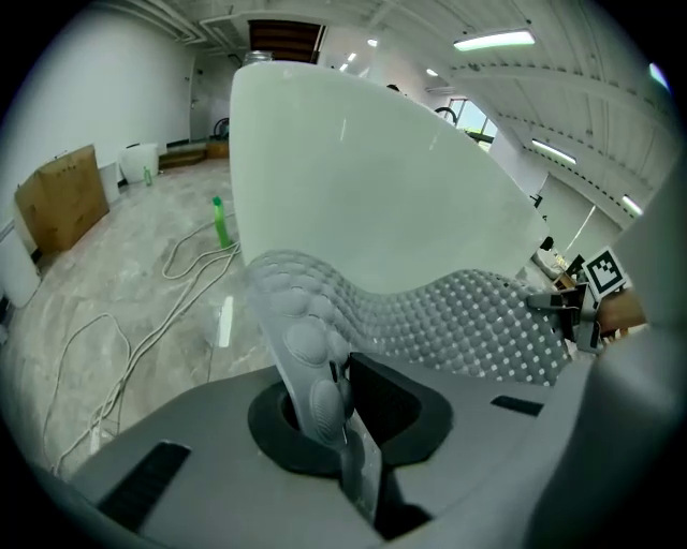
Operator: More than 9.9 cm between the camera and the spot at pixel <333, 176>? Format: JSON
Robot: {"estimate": true}
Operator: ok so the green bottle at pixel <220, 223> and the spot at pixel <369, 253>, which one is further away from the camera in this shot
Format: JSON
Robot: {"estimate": "green bottle at pixel <220, 223>"}
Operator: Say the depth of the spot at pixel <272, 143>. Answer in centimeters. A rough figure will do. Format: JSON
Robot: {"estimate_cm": 17}
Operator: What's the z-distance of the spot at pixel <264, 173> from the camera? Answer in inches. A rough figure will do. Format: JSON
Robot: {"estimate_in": 8}
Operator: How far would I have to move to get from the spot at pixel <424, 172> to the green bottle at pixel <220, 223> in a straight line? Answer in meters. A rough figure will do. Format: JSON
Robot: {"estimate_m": 0.69}
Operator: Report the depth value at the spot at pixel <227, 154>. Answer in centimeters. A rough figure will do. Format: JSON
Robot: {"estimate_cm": 202}
